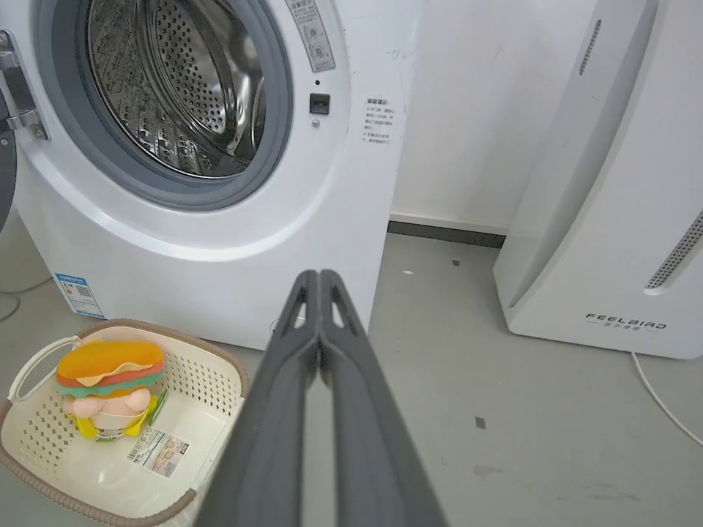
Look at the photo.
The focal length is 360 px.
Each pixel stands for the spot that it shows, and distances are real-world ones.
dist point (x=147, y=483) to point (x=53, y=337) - 40.4 cm
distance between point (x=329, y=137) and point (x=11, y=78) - 42.7 cm
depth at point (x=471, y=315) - 84.4 cm
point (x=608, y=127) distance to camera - 54.5 cm
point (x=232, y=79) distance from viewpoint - 74.2 cm
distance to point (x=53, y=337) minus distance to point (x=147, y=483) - 18.2 cm
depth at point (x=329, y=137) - 42.3 cm
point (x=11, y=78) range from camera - 40.7 cm
